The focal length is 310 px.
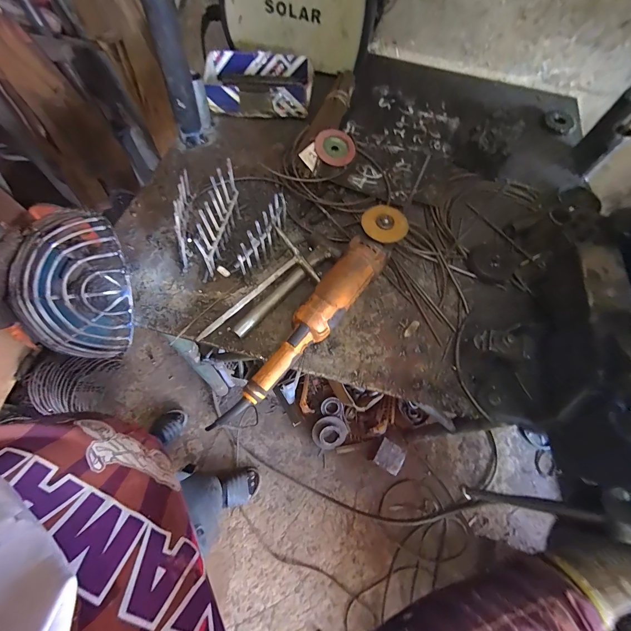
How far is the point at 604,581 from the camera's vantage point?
319mm

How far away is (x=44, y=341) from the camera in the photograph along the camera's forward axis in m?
0.448

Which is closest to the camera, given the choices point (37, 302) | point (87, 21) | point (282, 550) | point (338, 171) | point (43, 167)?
point (37, 302)

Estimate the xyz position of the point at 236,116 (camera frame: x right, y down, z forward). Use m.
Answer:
(-0.183, -0.458, 0.719)

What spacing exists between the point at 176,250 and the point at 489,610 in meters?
0.624

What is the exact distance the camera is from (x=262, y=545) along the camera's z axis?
1.126 m

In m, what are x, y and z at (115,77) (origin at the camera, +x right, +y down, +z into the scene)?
(-0.682, -0.811, 1.065)

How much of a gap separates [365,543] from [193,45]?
174.9cm

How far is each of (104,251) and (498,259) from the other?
0.644 m

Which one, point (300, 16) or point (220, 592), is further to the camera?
point (220, 592)

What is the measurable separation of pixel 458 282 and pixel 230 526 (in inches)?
45.44

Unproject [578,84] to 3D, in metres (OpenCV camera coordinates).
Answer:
(0.728, -0.639, 0.865)

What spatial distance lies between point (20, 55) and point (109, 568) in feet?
3.661

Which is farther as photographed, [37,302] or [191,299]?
[191,299]

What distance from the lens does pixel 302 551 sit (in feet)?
3.660

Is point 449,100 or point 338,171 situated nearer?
point 338,171

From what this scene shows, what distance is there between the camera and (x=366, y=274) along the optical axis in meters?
0.504

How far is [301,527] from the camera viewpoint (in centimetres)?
114.5

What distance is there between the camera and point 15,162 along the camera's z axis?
1200 millimetres

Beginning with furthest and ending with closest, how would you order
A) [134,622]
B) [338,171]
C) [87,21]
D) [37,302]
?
[87,21] → [338,171] → [37,302] → [134,622]

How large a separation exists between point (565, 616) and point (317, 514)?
0.996 m

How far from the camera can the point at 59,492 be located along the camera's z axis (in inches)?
10.50

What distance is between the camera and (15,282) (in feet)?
1.407
